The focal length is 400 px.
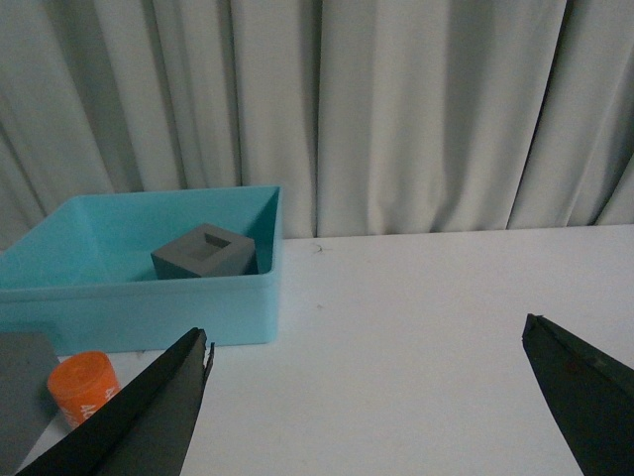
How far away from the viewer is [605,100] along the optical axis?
1.737 ft

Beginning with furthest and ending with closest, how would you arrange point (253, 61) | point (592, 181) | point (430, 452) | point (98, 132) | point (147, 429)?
point (592, 181) → point (98, 132) → point (253, 61) → point (430, 452) → point (147, 429)

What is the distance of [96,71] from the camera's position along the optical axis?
0.519 metres

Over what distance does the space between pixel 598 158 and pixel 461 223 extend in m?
0.223

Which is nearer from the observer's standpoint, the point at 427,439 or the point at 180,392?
the point at 180,392

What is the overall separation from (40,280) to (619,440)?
0.581 m

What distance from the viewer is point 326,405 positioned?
381 mm

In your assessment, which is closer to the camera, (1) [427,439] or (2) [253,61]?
(1) [427,439]

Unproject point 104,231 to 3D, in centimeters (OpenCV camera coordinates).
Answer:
(-32.9, -1.7, 60.5)

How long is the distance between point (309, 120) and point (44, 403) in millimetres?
444

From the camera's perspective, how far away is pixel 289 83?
0.519m

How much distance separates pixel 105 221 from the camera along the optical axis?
1.960 ft

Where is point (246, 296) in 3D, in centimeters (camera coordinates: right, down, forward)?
(-7.3, 5.5, 40.5)

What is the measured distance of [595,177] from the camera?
0.618 meters

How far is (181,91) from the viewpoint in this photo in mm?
516

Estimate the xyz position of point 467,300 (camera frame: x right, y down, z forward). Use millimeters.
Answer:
(193, 75, 508)

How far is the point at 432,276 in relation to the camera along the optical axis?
0.555 metres

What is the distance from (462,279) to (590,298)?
16.0 centimetres

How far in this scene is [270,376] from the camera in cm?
41.2

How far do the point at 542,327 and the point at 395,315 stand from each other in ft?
1.325

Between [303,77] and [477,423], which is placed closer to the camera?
[477,423]

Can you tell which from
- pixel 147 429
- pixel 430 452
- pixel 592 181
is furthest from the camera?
pixel 592 181

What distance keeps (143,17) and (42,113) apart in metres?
0.195
